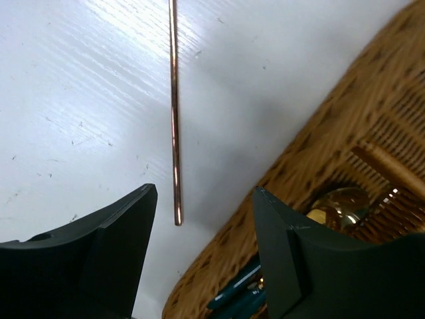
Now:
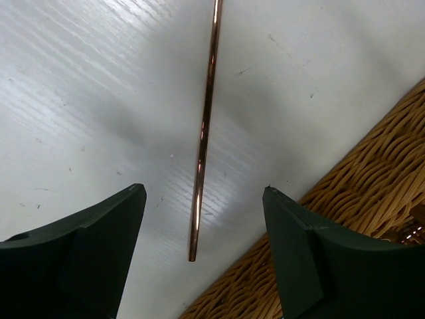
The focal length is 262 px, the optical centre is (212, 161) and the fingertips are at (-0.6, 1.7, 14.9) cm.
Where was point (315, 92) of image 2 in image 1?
[267, 63]
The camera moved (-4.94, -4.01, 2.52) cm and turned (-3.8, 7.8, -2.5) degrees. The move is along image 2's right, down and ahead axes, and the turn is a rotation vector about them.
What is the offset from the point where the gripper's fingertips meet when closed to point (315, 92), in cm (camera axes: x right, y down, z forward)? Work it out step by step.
Same point in image 1: (267, 63)
Lens distortion: small
With the camera's turn undone = (267, 63) rotated by (3.8, -7.8, 2.5) degrees = (236, 47)
Disparity in x = 236 - 315 = -79 px
Pixels from centre = 236 - 212 = 24 px
Depth = (focal length * move right - pixels from centre * move ahead) / disparity = (262 * (-4.94) - 24 * 2.52) / (-79) = (-1294.28 - 60.48) / (-79) = -1354.76 / (-79) = 17.1 cm
Right of the camera = (x - centre x) * depth / focal length = (315 - 212) * 17.1 / 262 = 6.7 cm
Down from the camera = (y - centre y) * depth / focal length = (92 - 161) * 17.1 / 262 = -4.5 cm
Offset = (right, down, depth) - fingertips = (6.7, -4.5, 17.1) - (-0.6, 1.7, 14.9) = (7.3, -6.2, 2.2) cm
If I closed now, would that point be between the fingertips? no
